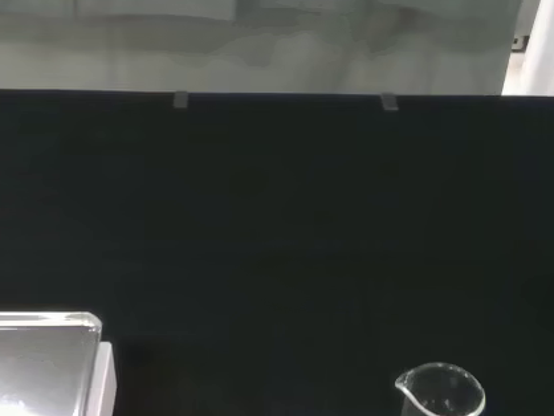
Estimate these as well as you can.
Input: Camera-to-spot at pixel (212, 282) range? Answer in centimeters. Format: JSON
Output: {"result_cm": 75.7}
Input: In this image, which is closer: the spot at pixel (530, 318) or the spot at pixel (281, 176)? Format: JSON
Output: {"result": "spot at pixel (530, 318)"}
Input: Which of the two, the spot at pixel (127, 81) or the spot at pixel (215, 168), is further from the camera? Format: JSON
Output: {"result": "spot at pixel (127, 81)"}
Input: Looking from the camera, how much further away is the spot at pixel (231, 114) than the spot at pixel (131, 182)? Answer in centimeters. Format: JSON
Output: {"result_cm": 13.5}
